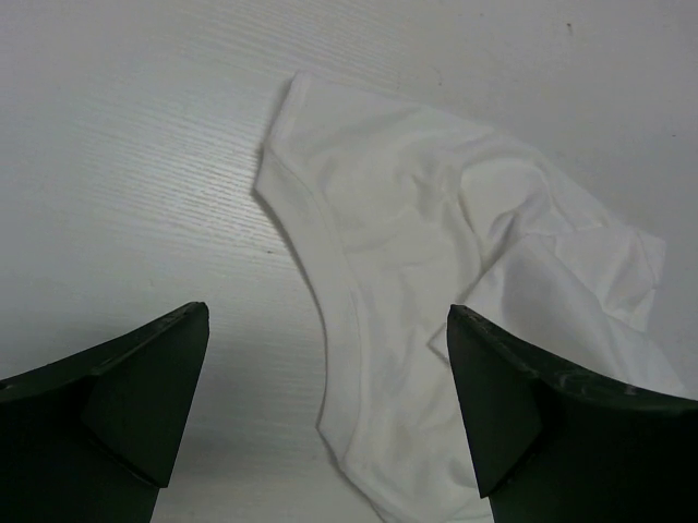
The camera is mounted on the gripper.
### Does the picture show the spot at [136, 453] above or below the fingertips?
Below

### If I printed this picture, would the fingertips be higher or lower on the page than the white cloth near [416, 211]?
Lower

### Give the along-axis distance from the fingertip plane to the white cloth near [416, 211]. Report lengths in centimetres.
12.5 centimetres

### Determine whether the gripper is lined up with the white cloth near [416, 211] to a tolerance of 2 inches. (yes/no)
No

